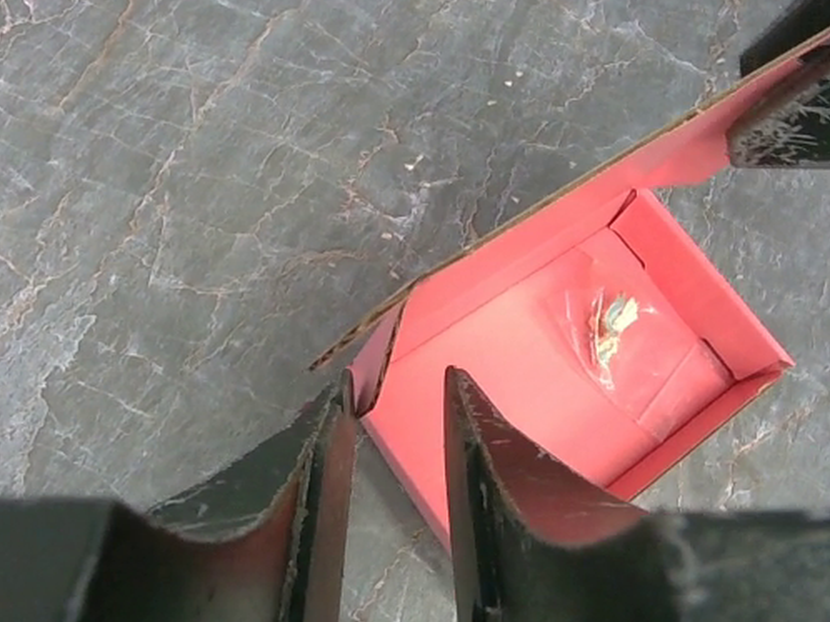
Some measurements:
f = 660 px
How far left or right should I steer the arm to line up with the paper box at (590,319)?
7.0 cm right.

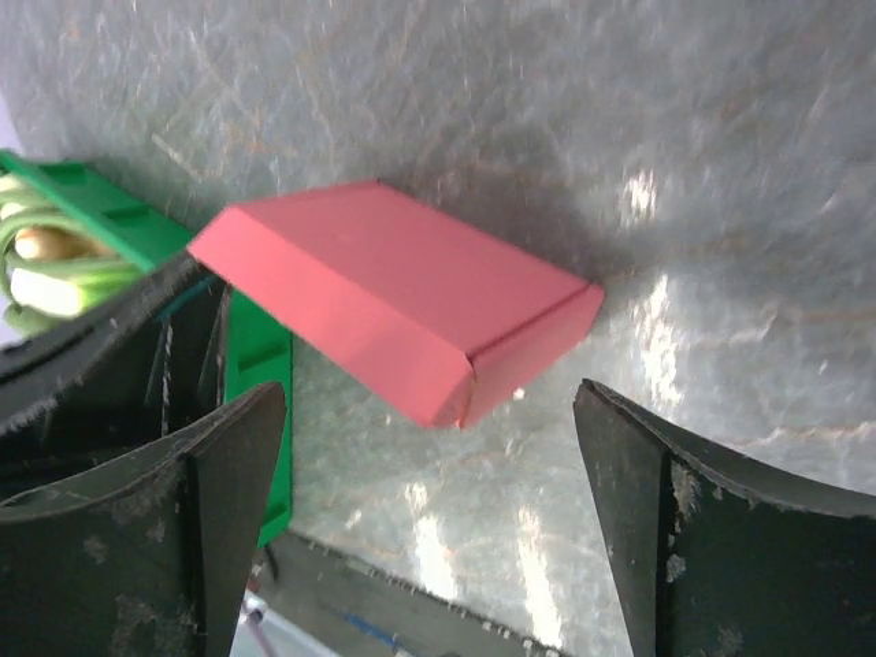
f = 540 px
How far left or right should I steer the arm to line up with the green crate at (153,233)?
19.8 cm left.

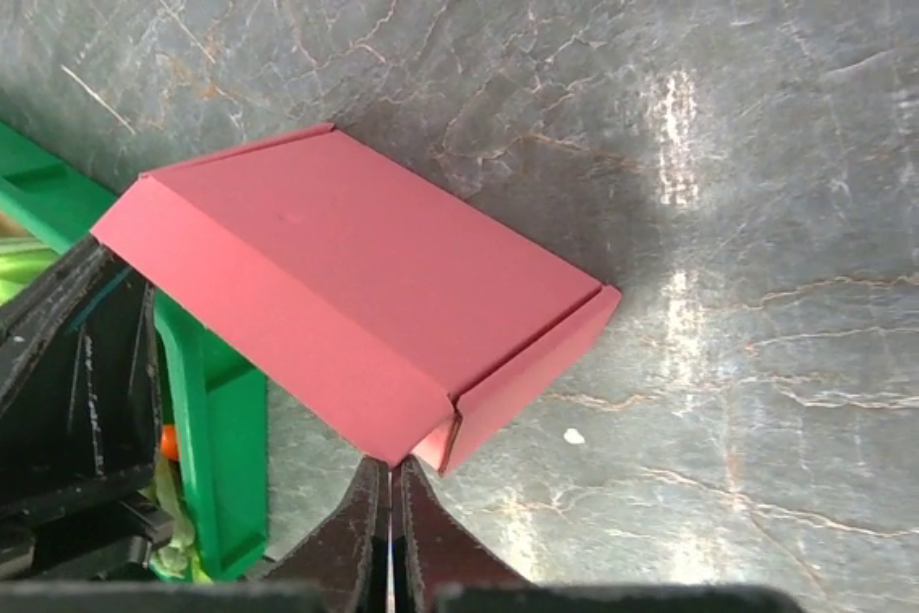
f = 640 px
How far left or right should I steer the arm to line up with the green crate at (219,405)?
8.5 cm left.

